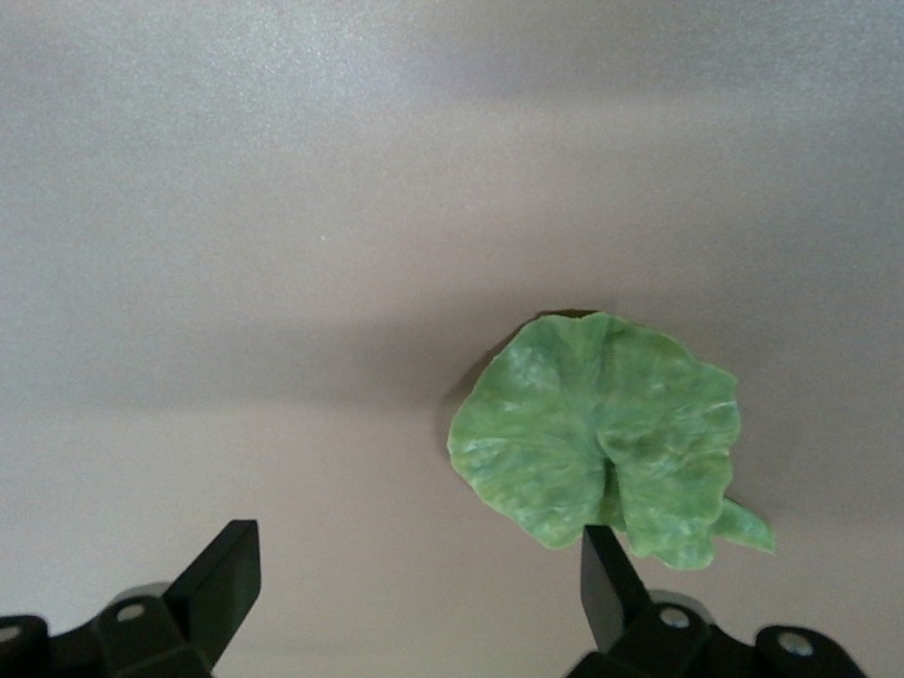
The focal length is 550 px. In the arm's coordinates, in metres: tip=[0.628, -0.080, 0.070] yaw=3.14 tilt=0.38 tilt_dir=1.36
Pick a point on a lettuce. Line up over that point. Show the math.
Lettuce: at (602, 430)
Going straight down, the gripper lands at: (445, 411)
Gap right in the image ≈ 0.065 m
Gap up in the image ≈ -0.005 m
Image right, in the arm's axes = (cos(yaw), sin(yaw)) = (cos(3.14), sin(3.14)) = (-1.000, 0.002)
Image up, in the arm's axes = (-sin(yaw), cos(yaw)) = (-0.002, -1.000)
Move = gap right × image right + gap up × image up = 0.065 × (-1.000, 0.002) + (-0.005) × (-0.002, -1.000) = (-0.065, 0.005) m
New position = tip + move = (0.628, -0.080) + (-0.065, 0.005) = (0.563, -0.075) m
Distance to move = √((-0.065)² + 0.005²) = 0.065 m
Lined up already (within 0.02 m)? 0.065 ≥ 0.02, so no
